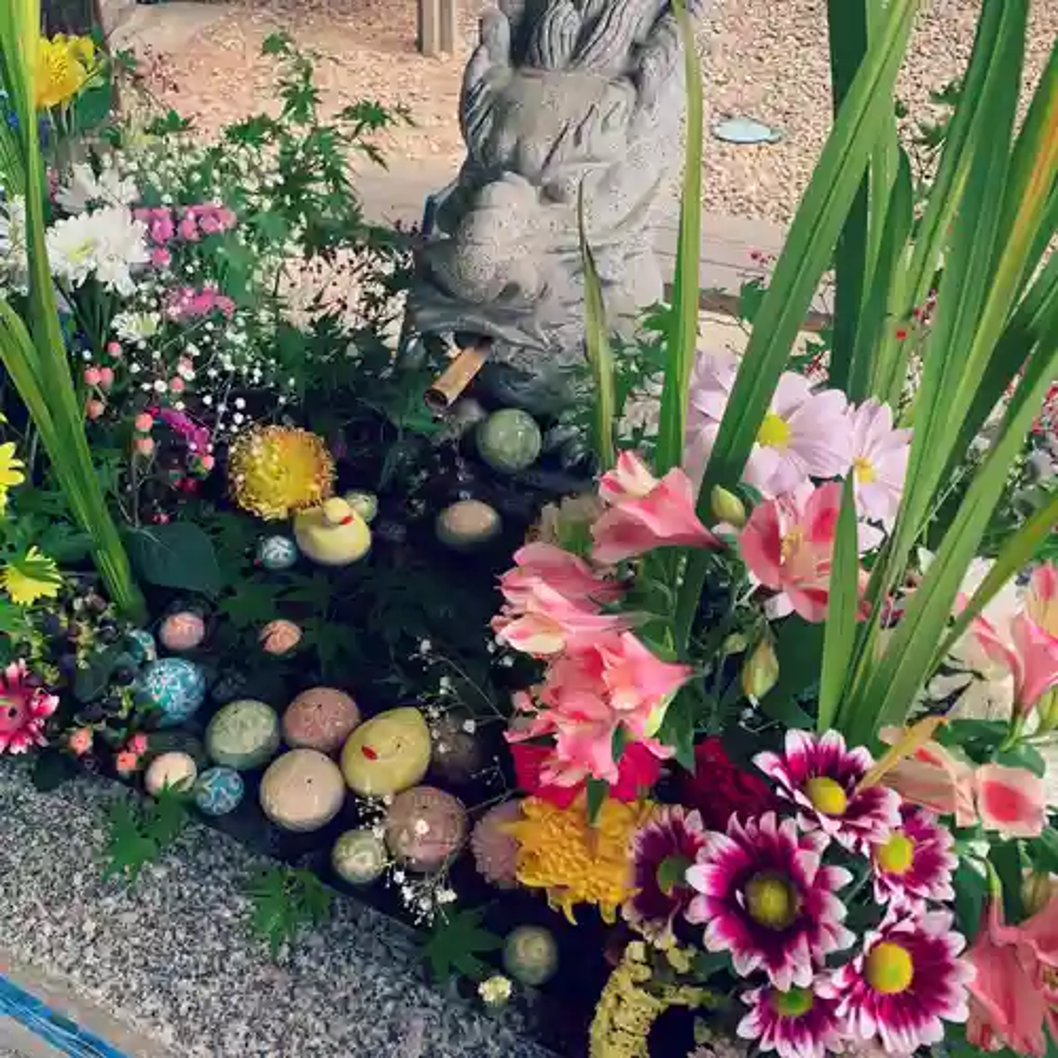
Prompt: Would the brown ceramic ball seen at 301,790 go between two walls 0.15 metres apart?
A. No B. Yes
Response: B. Yes

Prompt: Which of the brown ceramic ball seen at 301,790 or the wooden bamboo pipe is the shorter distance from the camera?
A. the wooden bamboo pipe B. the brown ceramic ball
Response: B. the brown ceramic ball

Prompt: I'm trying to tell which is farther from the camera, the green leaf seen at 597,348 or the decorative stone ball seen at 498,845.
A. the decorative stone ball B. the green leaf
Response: A. the decorative stone ball

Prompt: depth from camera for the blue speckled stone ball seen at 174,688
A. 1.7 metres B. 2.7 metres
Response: A. 1.7 metres

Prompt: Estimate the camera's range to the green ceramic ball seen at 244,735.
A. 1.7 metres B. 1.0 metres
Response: A. 1.7 metres

